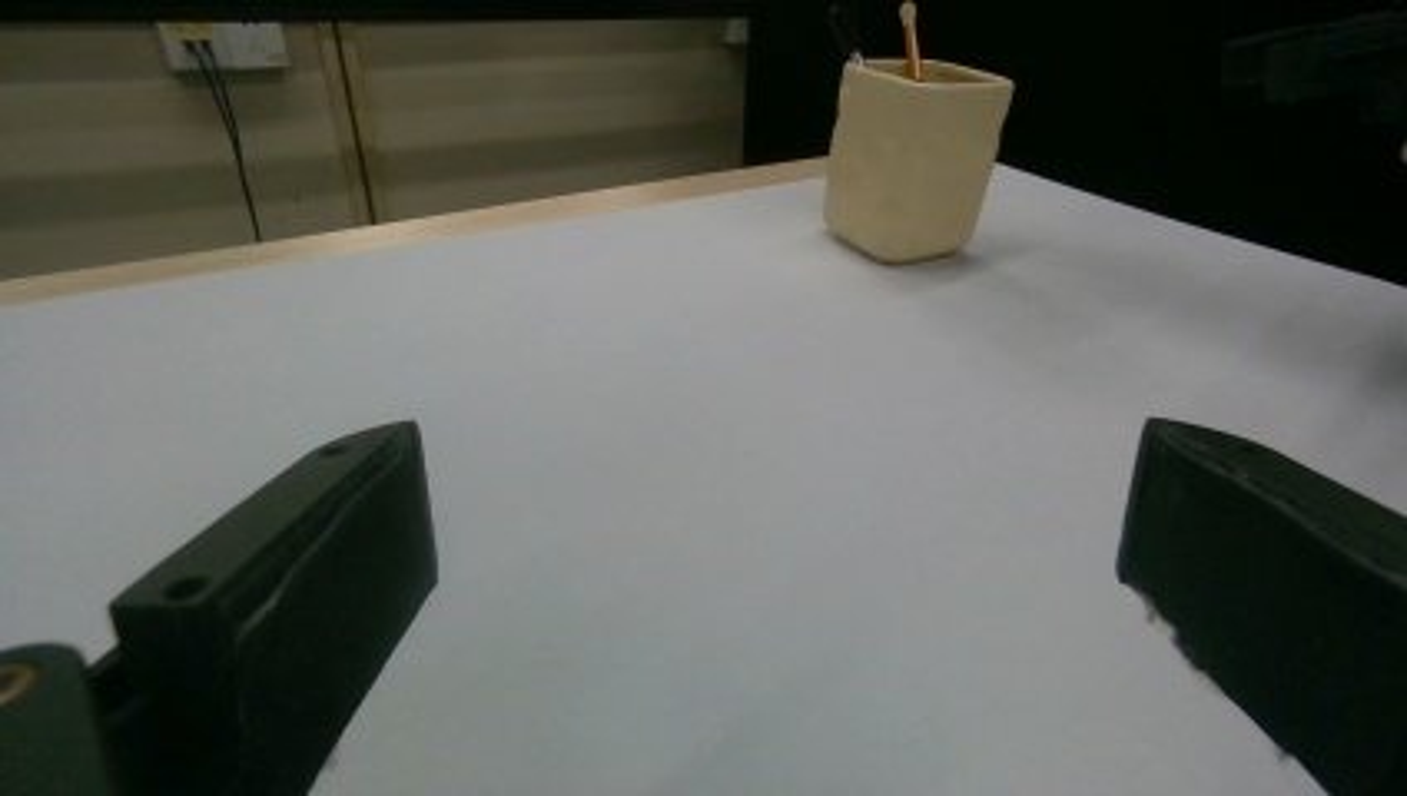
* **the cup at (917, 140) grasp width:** 101 millimeters
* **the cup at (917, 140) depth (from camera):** 416 millimeters
